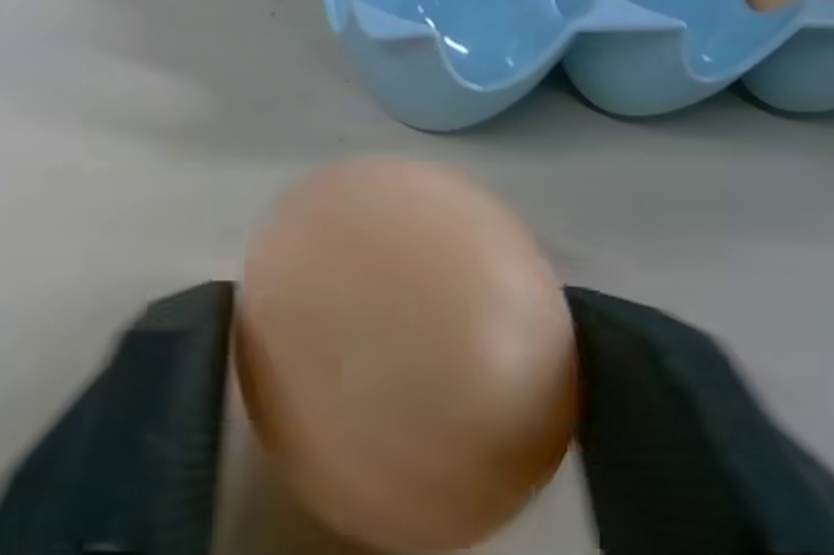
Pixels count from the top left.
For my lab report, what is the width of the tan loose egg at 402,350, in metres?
About 0.040 m, judging by the image.
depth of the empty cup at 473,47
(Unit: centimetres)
15.4 cm.
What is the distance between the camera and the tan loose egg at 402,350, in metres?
The tan loose egg at 402,350 sits about 0.084 m away.
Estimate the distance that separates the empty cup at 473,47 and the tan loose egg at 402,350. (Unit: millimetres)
Estimated: 89 mm.
